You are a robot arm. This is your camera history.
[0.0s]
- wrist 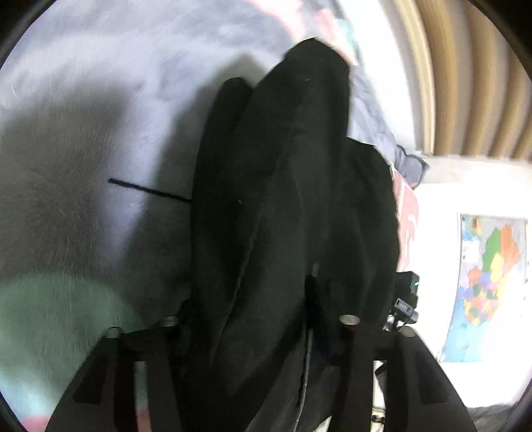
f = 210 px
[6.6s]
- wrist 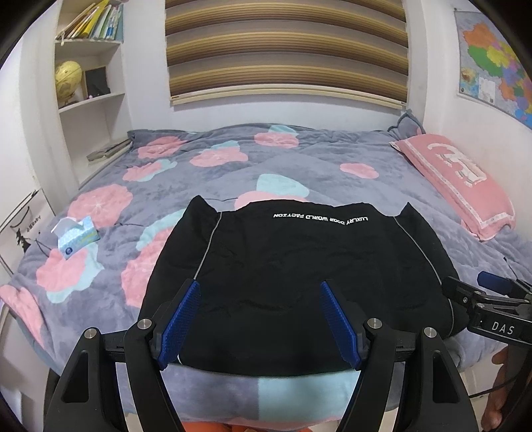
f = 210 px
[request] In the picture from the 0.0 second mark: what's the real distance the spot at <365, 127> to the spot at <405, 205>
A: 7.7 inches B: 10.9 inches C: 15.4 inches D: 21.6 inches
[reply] D
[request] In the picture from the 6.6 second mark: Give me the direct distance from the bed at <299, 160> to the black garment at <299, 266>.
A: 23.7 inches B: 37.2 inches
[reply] A
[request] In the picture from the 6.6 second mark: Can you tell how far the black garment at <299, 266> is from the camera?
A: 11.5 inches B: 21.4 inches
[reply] A
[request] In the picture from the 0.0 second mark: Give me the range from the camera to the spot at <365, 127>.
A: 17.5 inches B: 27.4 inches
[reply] A
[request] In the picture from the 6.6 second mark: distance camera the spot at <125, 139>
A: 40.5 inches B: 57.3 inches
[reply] A
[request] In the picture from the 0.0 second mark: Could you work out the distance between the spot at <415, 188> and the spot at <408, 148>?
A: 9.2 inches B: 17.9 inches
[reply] A
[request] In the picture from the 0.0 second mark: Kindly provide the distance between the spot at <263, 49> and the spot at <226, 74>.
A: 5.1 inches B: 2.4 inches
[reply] B
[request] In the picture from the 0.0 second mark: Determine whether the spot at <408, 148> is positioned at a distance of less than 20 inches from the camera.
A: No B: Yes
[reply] A
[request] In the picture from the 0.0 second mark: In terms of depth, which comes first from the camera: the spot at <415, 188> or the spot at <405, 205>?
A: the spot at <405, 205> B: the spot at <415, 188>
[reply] A
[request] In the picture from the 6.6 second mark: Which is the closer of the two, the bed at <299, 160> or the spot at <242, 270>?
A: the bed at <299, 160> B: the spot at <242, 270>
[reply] B
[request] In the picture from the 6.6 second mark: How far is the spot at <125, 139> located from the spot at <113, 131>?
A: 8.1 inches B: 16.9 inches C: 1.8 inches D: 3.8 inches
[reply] A
